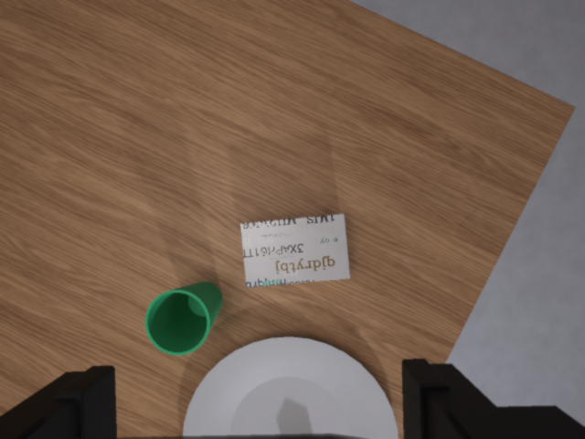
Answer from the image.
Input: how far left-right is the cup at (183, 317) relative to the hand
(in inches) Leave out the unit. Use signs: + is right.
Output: -5.0
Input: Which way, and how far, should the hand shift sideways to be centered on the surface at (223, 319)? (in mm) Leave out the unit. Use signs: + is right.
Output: -84
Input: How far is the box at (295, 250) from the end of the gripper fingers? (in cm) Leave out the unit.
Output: 29.6
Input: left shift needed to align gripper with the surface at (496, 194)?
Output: no
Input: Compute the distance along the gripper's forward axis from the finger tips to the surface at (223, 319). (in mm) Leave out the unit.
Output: 343
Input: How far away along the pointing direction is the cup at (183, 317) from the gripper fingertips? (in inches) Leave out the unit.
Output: 12.4
